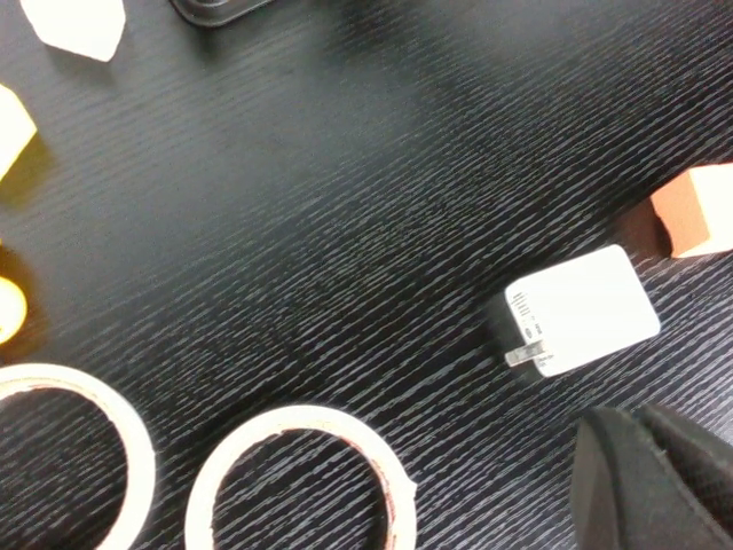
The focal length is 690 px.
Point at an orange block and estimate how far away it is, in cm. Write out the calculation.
Position in the image: (696, 210)
Endpoints: (689, 169), (701, 255)
Apparent span = sqrt((701 - 689)^2 + (255 - 169)^2) = 87 px
True span: about 4.5 cm
Distance from the camera = focal length * true span / apparent span = 690 * 4.5 / 87 = 35.7 cm
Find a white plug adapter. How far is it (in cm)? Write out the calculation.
Position in the image: (581, 309)
Endpoints: (498, 344), (642, 284)
Apparent span = sqrt((642 - 498)^2 + (344 - 284)^2) = 156 px
True span: about 7.1 cm
Distance from the camera = focal length * true span / apparent span = 690 * 7.1 / 156 = 31.4 cm
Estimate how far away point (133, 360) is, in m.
0.31
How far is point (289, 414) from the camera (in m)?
0.30
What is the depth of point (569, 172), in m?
0.37
